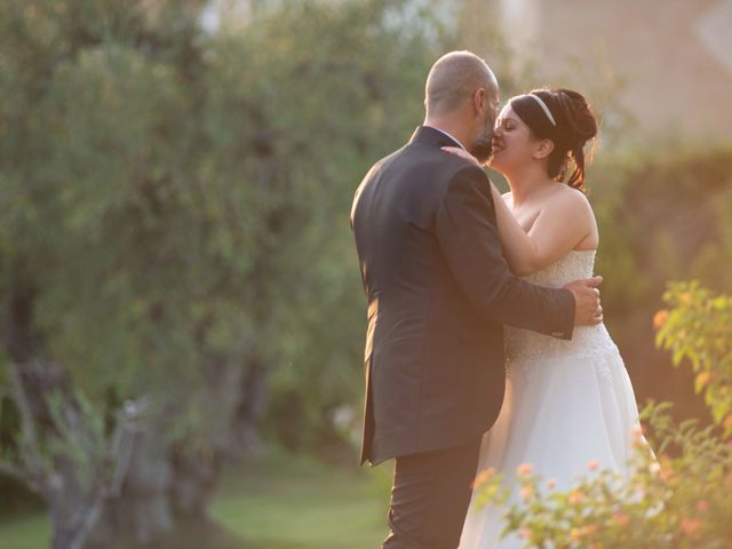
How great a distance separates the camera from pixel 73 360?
947 inches

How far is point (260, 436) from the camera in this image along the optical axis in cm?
4575

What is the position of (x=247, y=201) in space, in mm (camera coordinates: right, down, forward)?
(-1005, -616, 22946)

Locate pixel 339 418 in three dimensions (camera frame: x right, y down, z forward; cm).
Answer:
(-44, 233, 4389)

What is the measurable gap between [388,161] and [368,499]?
31924 millimetres

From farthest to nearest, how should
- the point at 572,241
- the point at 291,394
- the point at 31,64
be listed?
the point at 291,394 → the point at 31,64 → the point at 572,241

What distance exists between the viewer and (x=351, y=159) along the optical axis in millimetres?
23518

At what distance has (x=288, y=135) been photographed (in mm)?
22989

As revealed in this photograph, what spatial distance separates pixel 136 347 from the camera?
23.8 m

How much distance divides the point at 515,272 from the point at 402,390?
588mm

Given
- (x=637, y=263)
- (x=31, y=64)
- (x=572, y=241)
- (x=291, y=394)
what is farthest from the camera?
(x=291, y=394)

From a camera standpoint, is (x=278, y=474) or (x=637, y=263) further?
(x=278, y=474)

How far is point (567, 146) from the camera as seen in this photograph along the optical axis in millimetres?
9364

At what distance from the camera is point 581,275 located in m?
9.28

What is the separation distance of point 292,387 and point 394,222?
3121 cm

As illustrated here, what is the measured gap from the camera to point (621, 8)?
234 ft

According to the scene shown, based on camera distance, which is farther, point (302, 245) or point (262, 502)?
point (262, 502)

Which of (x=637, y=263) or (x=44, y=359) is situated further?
(x=637, y=263)

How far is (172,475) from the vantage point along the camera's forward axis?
99.5 ft

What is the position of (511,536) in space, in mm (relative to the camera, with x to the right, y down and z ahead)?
(485, 874, 9000)

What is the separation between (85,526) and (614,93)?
22.7 ft

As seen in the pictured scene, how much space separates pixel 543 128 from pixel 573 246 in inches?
16.8

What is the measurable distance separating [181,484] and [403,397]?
22.0 meters
